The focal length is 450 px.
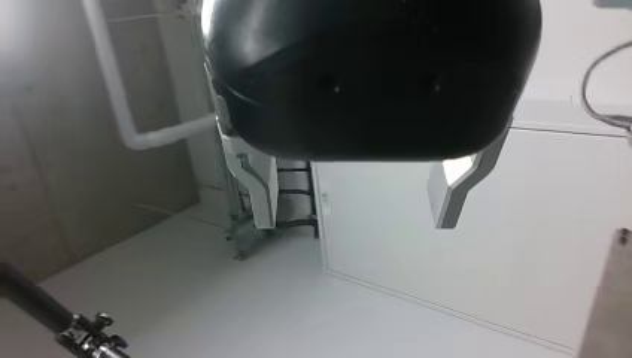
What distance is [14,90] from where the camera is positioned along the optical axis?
1.891m

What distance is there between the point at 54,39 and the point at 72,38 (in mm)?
81

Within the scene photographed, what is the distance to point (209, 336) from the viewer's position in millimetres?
1636

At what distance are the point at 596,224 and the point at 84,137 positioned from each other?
6.921 feet

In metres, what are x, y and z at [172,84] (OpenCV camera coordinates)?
(-0.805, -0.572, 2.478)

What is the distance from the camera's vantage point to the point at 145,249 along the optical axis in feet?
7.466

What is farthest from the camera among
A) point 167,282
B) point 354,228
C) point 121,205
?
point 121,205

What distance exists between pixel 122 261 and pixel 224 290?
0.633 meters

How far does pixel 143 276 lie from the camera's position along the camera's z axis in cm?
204.9

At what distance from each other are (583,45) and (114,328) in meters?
1.787

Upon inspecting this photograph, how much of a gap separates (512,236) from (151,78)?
1910mm

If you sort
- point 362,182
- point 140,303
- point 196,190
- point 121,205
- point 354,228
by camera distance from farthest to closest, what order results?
point 196,190, point 121,205, point 140,303, point 354,228, point 362,182

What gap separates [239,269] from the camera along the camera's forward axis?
2022 mm

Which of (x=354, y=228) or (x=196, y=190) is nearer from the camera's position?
(x=354, y=228)

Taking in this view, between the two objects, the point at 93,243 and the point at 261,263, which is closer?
the point at 261,263

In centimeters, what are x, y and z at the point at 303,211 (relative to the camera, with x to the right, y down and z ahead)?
(-8.0, 10.5, 217.7)

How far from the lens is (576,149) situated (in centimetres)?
117.2

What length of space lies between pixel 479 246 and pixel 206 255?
4.198ft

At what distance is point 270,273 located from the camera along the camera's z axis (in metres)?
1.963

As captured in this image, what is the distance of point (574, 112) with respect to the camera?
1.191m

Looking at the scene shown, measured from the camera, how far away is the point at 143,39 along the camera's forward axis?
2294mm

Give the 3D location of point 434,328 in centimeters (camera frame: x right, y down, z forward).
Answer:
(39.3, 47.9, 155.9)

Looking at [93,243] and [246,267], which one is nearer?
[246,267]
